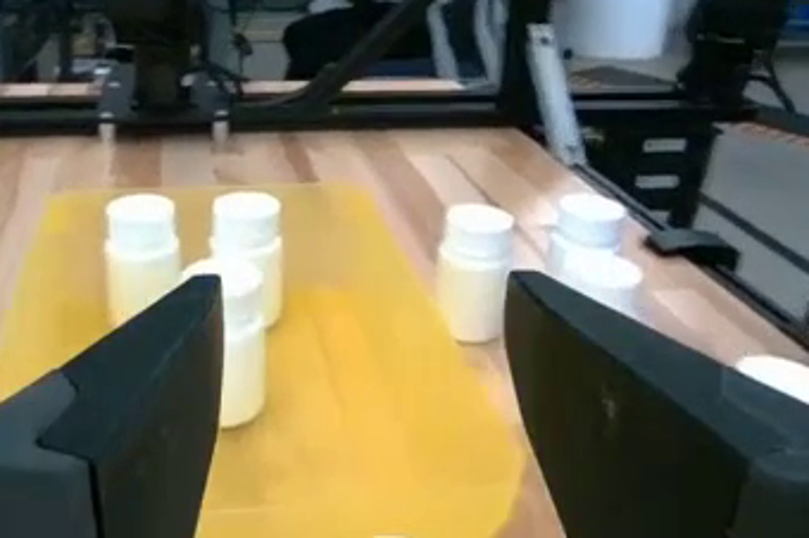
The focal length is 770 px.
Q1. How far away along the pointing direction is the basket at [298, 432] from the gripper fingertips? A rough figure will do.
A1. 20 centimeters or so.

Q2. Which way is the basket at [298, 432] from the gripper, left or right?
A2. I'm going with left.

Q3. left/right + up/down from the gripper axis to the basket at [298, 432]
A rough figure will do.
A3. You'd move 1 centimeter left and 18 centimeters down.

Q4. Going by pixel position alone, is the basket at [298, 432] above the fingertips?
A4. No.

